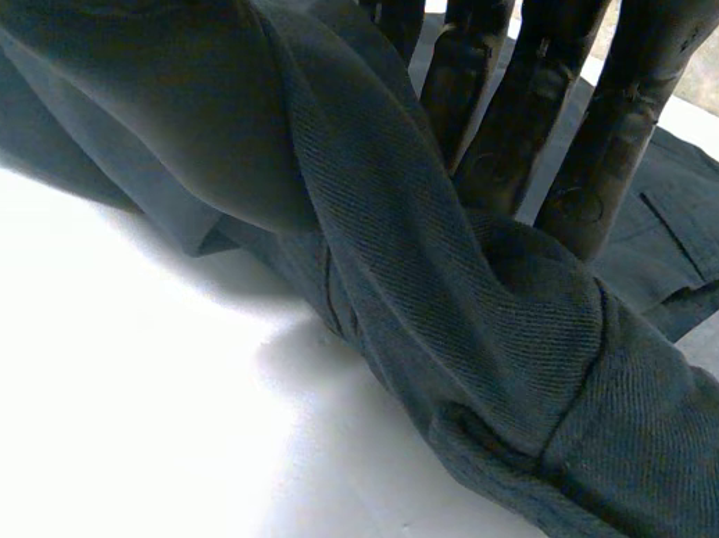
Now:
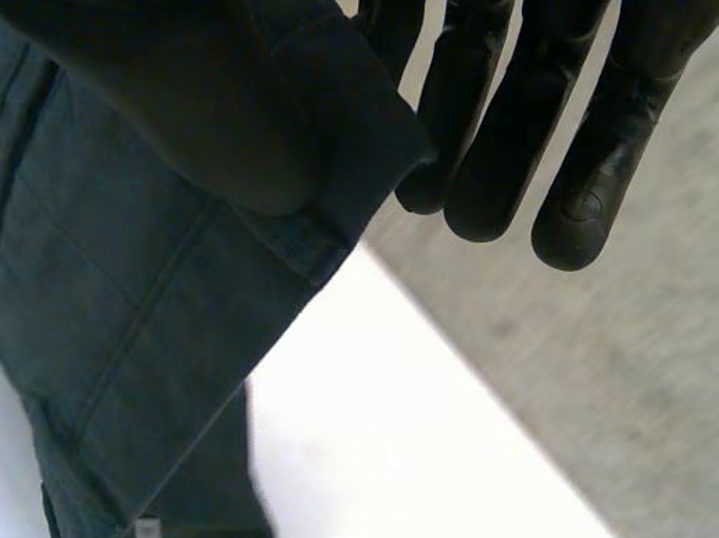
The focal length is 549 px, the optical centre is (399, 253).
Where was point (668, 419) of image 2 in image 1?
out of view
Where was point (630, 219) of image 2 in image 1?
out of view
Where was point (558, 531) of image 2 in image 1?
out of view
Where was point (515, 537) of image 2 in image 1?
out of view
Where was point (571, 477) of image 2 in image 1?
out of view
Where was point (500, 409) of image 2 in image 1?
out of view
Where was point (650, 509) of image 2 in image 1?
out of view
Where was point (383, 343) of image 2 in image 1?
out of view
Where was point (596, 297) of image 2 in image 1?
out of view
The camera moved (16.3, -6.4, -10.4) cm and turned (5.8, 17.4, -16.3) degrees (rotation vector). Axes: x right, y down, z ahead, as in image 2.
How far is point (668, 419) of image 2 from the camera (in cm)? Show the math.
Match in image 1: out of view, so can't triangulate
Depth ≈ 64.6 cm
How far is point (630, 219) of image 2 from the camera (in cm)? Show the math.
Match in image 1: out of view, so can't triangulate
Depth ≈ 64.8 cm
